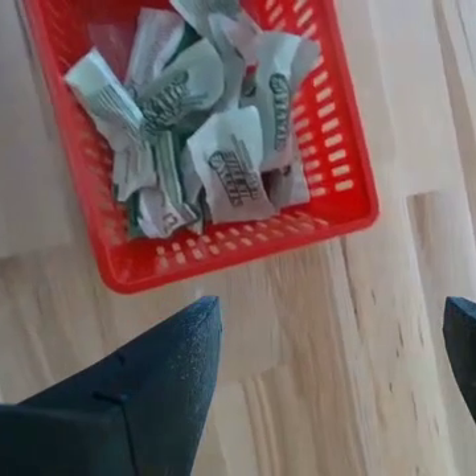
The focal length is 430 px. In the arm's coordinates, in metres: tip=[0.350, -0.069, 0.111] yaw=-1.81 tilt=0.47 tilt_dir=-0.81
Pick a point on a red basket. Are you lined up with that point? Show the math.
Red basket: at (142, 263)
Spot straight below the gripper: (257, 282)
Error right in the image ≈ -0.054 m
Error up in the image ≈ 0.011 m
Image right, in the arm's axes = (cos(yaw), sin(yaw)) = (cos(-1.81), sin(-1.81)) = (-0.237, -0.972)
Image up, in the arm's axes = (-sin(yaw), cos(yaw)) = (0.972, -0.237)
Move = error right · image right + error up · image up = -0.054 · (-0.237, -0.972) + 0.011 · (0.972, -0.237) = (0.023, 0.050) m
Target = tip + move = (0.350, -0.069) + (0.023, 0.050) = (0.373, -0.019) m
Distance to move = √(0.023² + 0.050²) = 0.055 m
Lined up (within 0.02 m)? 0.055 ≥ 0.02, so no
